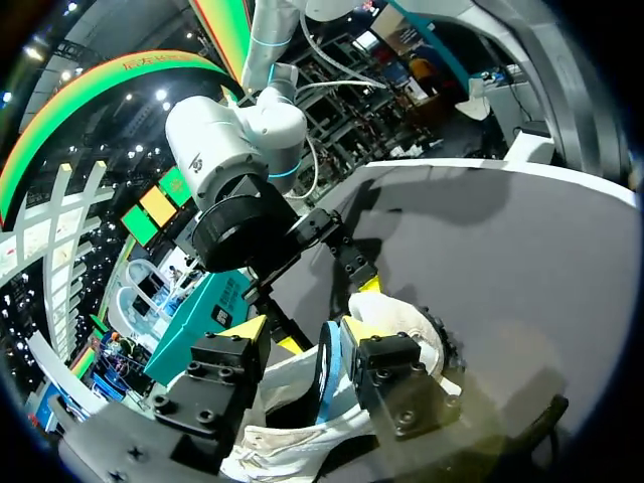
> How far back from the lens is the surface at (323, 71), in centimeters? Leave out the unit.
180.8
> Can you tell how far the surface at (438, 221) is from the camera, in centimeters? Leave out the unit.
28.6
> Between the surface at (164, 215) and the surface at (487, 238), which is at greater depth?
surface at (164, 215)
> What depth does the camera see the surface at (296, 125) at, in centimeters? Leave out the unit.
27.9
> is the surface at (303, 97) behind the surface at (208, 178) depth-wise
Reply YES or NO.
YES
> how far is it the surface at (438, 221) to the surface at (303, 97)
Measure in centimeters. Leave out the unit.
222.9
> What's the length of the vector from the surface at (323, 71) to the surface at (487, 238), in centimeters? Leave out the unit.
246.5
